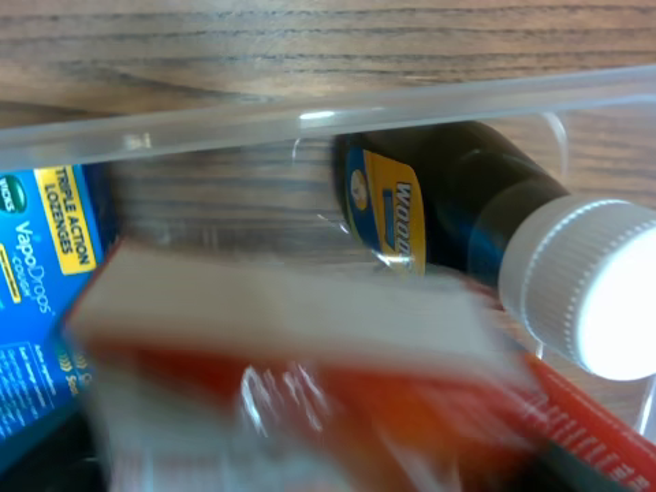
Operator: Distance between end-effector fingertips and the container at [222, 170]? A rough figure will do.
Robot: 10 centimetres away.
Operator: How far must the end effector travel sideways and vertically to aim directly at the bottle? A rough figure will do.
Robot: Move 5 centimetres to the right and 4 centimetres up to align with the bottle.
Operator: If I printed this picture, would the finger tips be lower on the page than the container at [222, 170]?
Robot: Yes.
